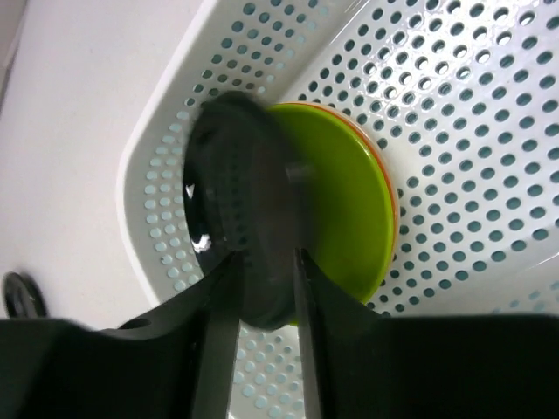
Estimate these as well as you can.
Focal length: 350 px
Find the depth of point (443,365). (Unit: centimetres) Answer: 3.0 cm or so.
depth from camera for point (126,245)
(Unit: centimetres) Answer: Estimated at 26.3 cm.
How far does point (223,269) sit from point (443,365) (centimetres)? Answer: I get 9.1 cm.
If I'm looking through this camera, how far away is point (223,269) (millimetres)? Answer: Approximately 115 mm.
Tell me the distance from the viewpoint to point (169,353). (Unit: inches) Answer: 2.1 in or so.
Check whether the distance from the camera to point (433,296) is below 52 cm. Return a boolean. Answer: true
